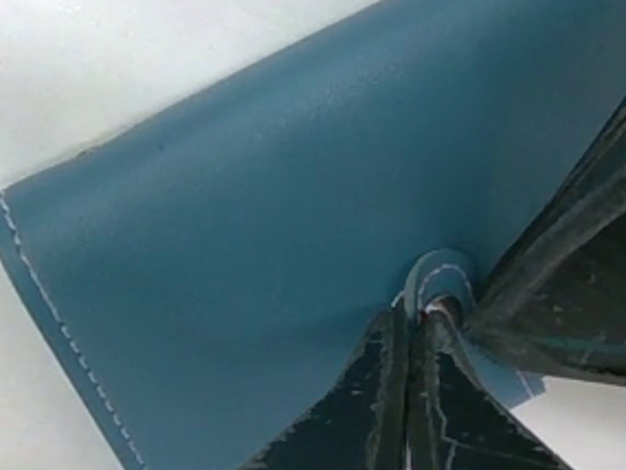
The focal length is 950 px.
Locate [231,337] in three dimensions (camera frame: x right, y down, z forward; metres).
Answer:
(-0.012, 0.016, 0.154)

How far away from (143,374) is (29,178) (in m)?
0.035

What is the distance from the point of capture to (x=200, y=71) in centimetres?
14.5

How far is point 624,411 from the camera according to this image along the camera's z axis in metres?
0.204

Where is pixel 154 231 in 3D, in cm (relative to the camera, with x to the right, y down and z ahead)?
(-2.3, -0.1, 14.4)

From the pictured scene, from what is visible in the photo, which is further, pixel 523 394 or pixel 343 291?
pixel 523 394

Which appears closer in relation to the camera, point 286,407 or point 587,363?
point 587,363

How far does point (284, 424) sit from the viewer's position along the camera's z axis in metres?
0.164

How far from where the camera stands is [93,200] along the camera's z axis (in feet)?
0.459

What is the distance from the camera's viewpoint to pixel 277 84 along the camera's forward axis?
5.66 inches

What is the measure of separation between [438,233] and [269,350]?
0.112 feet

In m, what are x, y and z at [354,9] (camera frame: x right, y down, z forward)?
(0.007, -0.035, 0.149)

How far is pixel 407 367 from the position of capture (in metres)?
0.116

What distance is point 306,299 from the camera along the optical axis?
156 mm

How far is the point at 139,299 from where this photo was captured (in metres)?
0.147

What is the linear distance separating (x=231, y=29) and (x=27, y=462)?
0.255 feet

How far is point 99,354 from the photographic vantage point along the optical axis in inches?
5.82

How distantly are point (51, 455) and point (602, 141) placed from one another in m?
0.102

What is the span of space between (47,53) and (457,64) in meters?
0.061

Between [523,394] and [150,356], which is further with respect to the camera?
[523,394]

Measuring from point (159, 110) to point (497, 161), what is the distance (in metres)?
0.056
